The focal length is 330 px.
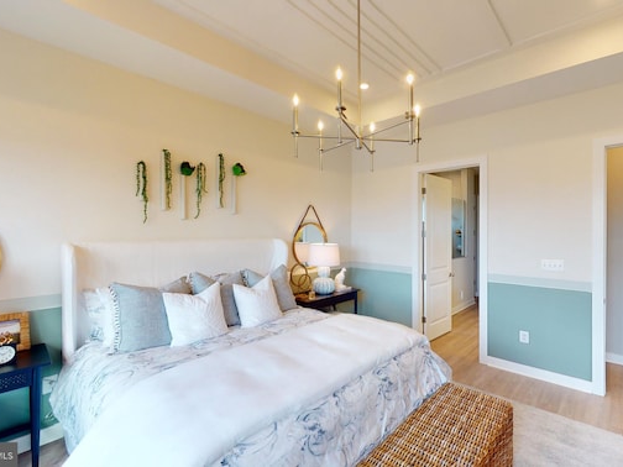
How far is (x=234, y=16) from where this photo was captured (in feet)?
7.96

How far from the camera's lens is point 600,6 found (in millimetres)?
2085

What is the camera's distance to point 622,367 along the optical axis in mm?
3202

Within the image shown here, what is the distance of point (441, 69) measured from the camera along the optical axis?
119 inches

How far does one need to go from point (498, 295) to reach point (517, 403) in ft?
3.45

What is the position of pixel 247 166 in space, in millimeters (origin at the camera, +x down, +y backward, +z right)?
(-713, -3544, -657)

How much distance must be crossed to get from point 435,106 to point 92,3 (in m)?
2.81

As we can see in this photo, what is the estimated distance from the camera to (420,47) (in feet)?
8.83

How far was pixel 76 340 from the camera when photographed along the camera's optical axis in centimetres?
239

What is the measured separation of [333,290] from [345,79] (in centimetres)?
227

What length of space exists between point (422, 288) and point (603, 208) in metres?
2.00

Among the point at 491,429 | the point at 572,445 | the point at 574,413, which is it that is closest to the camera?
the point at 491,429

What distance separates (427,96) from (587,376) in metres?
3.03

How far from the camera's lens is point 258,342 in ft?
6.81

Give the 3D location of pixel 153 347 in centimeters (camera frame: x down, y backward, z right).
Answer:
(73, -220, -100)

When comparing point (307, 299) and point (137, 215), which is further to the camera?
point (307, 299)

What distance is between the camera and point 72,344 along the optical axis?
237 centimetres

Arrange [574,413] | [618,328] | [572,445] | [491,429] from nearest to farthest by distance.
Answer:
[491,429] → [572,445] → [574,413] → [618,328]

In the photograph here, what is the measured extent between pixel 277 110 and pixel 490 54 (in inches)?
81.0

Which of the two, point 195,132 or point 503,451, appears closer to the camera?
point 503,451

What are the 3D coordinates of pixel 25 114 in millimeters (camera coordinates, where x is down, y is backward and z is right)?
(-794, -2354, -1889)

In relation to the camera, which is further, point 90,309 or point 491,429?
point 90,309

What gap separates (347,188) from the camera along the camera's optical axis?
4636 millimetres
